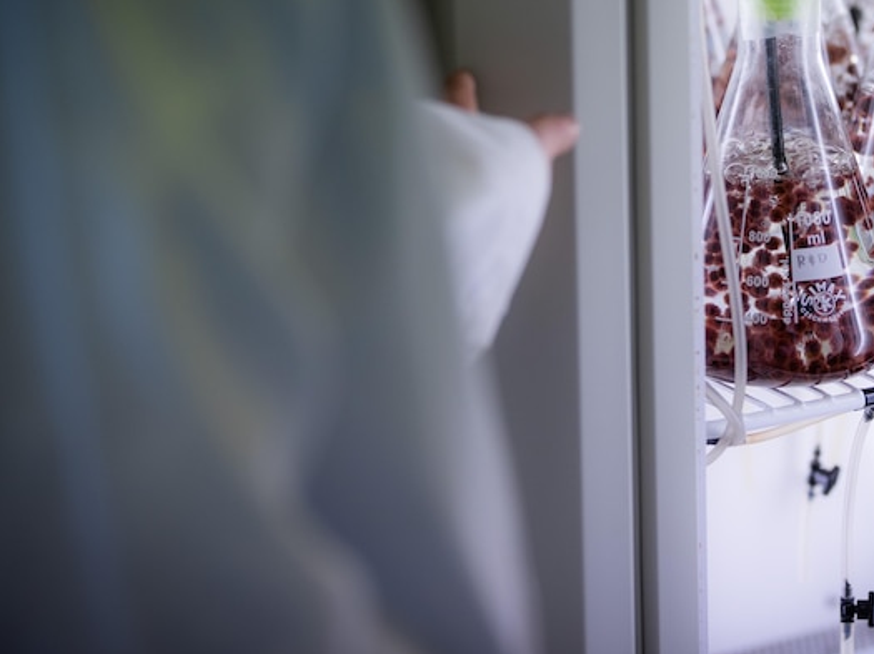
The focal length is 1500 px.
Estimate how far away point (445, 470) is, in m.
0.54
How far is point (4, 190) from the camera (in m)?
0.51
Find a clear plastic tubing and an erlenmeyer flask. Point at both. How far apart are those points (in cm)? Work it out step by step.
Clear plastic tubing: pixel (734, 287), depth ≈ 71.7 cm
Erlenmeyer flask: pixel (793, 198), depth ≈ 77.7 cm
Offset in the image plane ≈ 5.5 cm
Depth offset = 77.7 - 71.7 = 6.0 cm
Distance = √(offset in the image plane² + depth offset²) = √(5.5² + 6.0²) = 8.1 cm
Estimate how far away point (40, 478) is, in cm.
51.1
